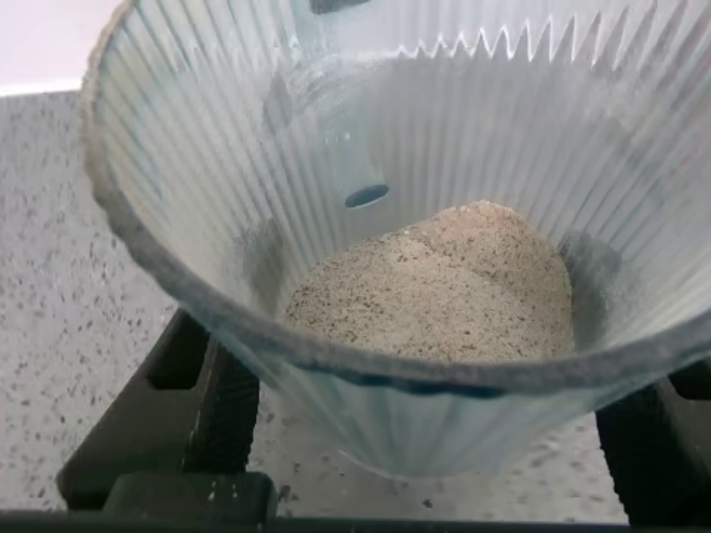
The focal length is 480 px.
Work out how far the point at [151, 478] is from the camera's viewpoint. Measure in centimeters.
6.2 centimeters or so.

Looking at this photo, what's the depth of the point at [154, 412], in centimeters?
Looks like 7.5 centimeters.

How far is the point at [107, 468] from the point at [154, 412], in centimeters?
roughly 1.0 centimeters

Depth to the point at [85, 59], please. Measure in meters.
Its depth is about 0.288 meters.

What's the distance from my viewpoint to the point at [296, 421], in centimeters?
19.6 centimeters, roughly.

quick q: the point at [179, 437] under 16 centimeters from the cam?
yes

